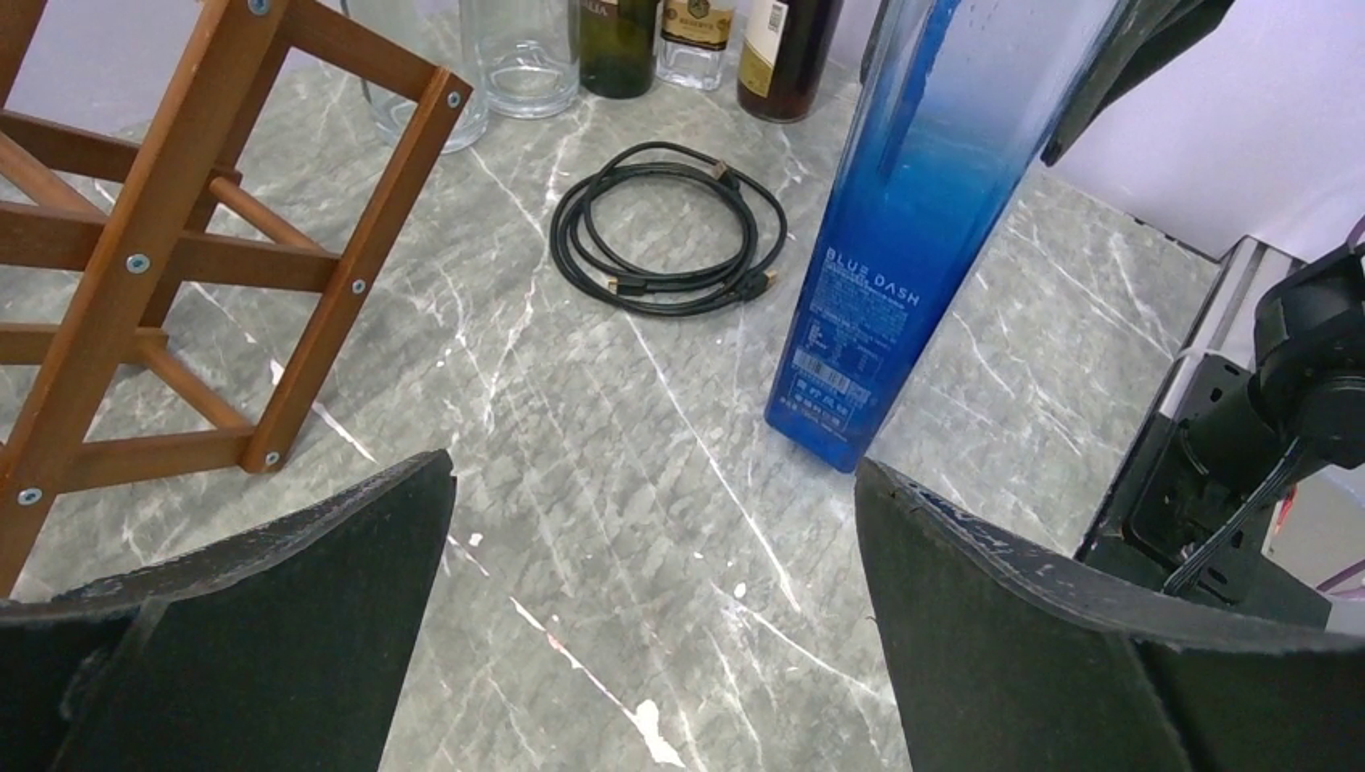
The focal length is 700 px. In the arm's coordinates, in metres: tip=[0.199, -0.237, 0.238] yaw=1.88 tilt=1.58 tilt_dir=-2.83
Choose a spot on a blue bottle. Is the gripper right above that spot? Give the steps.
Blue bottle: at (979, 63)
Spot straight below the gripper: (607, 730)
Gap right in the image ≈ 0.091 m
Gap up in the image ≈ 0.127 m
Image right, in the arm's axes = (cos(yaw), sin(yaw)) = (cos(1.88), sin(1.88)) = (-0.304, 0.953)
Image up, in the arm's axes = (-sin(yaw), cos(yaw)) = (-0.953, -0.304)
Move = gap right × image right + gap up × image up = 0.091 × (-0.304, 0.953) + 0.127 × (-0.953, -0.304) = (-0.149, 0.048) m
New position = tip + move = (0.199, -0.237) + (-0.149, 0.048) = (0.050, -0.189) m
Distance to move = √((-0.149)² + 0.048²) = 0.157 m
Lined up (within 0.02 m)? 0.157 ≥ 0.02, so no
